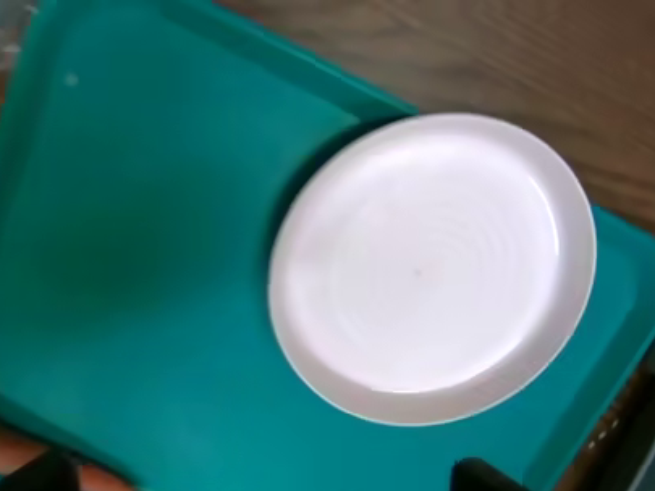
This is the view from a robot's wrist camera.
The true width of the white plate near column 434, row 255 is 19.1 centimetres.
